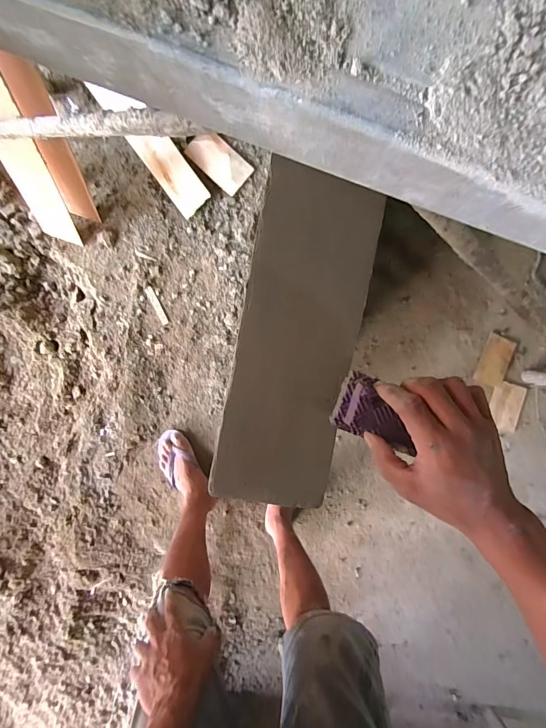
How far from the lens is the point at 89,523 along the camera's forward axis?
3.416ft

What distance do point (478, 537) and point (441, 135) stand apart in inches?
11.70

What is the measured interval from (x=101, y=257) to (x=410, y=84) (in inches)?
42.41

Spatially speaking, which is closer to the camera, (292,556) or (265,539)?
(292,556)

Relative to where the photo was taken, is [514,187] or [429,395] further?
[429,395]

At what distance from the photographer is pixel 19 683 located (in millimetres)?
1108

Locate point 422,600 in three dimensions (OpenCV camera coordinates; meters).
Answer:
(0.507, 0.799, 1.172)

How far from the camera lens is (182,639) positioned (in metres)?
0.525

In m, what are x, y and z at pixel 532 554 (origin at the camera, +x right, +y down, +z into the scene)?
(0.203, 0.149, 0.271)

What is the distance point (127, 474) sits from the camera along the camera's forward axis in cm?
105.2

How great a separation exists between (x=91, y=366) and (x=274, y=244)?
93.3cm

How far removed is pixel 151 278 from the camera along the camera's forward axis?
1.027 meters

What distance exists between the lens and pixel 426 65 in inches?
4.49

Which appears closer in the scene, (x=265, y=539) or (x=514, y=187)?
(x=514, y=187)

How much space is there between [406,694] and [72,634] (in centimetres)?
111.9

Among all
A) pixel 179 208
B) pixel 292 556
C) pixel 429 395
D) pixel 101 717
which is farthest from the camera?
pixel 101 717

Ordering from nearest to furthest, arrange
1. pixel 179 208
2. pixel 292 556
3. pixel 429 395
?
pixel 429 395
pixel 292 556
pixel 179 208

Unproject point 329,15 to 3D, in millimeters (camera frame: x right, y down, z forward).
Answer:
(18, -110, 110)

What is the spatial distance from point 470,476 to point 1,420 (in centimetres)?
130.9

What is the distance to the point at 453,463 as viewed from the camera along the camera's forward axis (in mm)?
272

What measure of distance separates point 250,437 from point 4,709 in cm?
153.2

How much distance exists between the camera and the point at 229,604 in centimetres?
109.5

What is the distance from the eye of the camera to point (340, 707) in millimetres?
513
